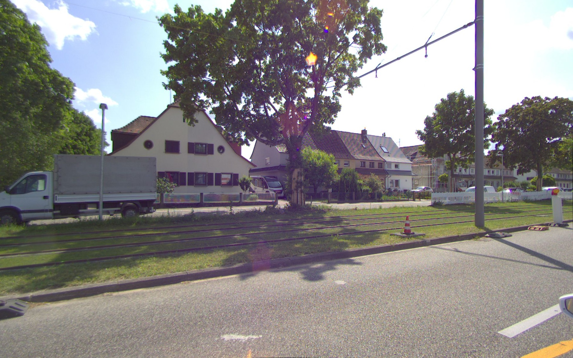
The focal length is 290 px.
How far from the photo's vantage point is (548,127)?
3265 centimetres

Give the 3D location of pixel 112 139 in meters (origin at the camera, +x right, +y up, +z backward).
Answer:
(-15.60, 3.56, -26.08)

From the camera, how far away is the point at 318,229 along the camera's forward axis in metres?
10.0

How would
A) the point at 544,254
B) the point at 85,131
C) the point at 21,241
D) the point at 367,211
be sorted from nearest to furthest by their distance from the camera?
the point at 544,254, the point at 21,241, the point at 367,211, the point at 85,131

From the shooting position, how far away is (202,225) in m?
11.2

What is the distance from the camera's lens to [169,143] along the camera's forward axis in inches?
1060

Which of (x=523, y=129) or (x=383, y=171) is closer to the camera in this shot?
(x=523, y=129)

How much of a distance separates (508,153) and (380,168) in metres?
16.8

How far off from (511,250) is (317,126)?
46.5 ft

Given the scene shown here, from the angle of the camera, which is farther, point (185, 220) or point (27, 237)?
point (185, 220)

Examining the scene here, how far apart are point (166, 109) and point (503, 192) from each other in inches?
1340

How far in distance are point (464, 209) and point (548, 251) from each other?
42.3ft

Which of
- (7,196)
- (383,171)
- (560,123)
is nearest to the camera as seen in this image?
(7,196)

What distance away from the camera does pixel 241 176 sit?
1148 inches

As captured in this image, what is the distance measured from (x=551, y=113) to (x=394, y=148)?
22629 mm

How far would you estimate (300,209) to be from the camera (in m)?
16.1

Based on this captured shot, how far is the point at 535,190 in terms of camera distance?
33.7 meters

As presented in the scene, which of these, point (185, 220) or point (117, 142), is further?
point (117, 142)

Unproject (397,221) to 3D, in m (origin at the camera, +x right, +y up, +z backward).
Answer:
(4.61, -1.64, -12.45)

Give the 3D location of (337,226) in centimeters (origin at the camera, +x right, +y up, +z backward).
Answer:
(180, -162, -1091)

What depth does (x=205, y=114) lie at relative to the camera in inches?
1130

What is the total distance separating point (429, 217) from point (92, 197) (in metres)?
15.0

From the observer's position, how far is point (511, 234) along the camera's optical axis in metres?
9.33
